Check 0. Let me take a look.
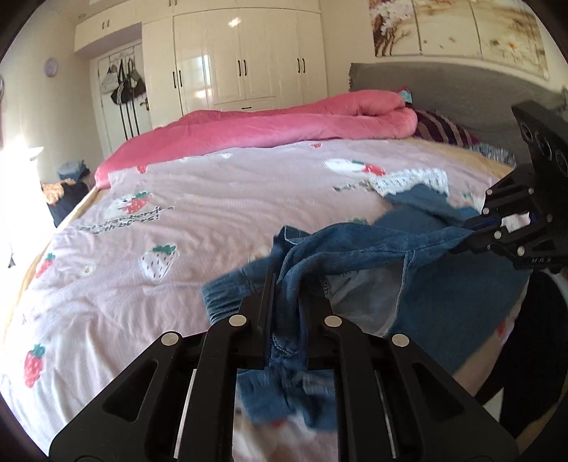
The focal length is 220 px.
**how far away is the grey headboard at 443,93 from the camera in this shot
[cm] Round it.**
About 104 cm

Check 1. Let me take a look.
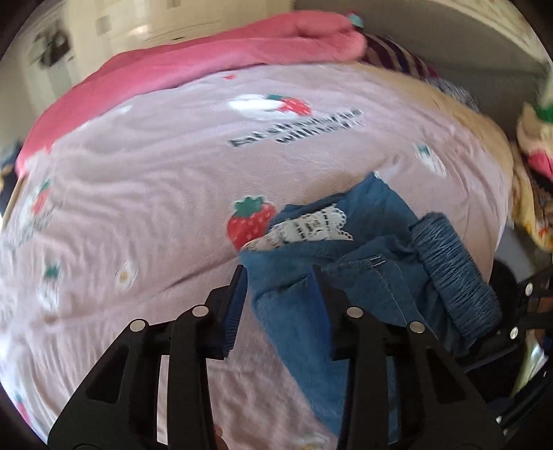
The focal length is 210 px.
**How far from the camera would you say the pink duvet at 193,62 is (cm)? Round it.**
About 45 cm

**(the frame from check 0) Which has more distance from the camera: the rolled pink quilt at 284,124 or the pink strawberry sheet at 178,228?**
The rolled pink quilt

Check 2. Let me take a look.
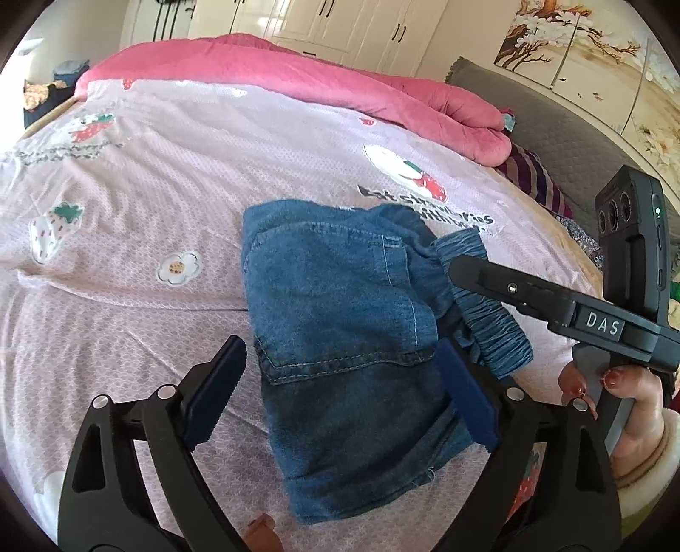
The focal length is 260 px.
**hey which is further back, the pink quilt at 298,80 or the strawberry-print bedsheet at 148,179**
The pink quilt

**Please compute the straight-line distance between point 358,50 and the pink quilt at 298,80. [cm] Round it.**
About 223 cm

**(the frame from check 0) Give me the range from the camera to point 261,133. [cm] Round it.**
About 72 cm

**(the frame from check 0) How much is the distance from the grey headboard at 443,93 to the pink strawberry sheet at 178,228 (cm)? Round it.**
About 180 cm

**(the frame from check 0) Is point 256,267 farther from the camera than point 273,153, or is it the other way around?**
Point 273,153

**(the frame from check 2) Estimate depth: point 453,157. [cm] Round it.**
About 59 cm

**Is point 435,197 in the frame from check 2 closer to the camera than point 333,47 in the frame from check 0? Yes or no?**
Yes

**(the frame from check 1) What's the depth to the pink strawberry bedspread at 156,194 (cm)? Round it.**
About 24 cm

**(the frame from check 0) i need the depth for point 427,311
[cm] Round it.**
About 17 cm

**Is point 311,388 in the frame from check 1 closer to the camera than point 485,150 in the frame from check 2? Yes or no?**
Yes

